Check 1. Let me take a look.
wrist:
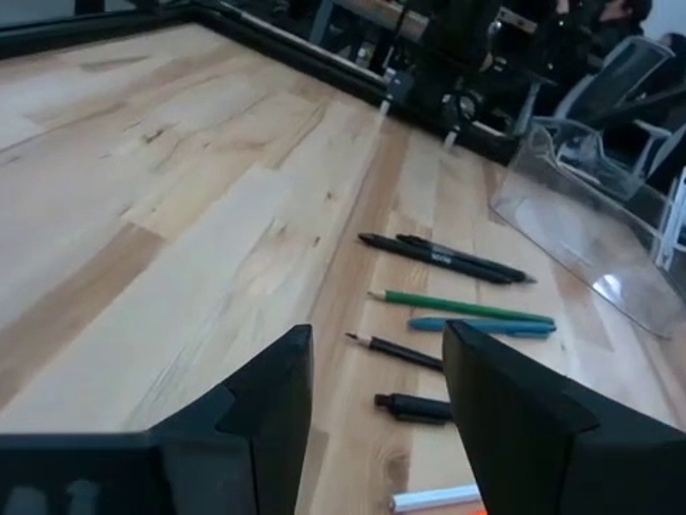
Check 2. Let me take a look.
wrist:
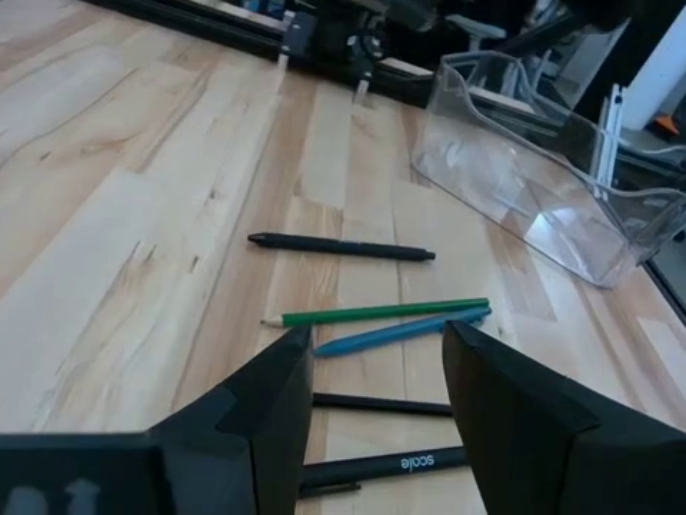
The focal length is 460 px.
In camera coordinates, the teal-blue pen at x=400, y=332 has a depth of 295 millimetres.
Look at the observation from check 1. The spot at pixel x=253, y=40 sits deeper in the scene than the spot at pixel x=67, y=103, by 316 millimetres.
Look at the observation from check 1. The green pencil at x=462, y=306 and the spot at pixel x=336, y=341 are 123 millimetres apart.
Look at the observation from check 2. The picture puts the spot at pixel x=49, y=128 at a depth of 351 millimetres.
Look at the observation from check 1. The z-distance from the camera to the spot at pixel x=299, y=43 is 753 millimetres.
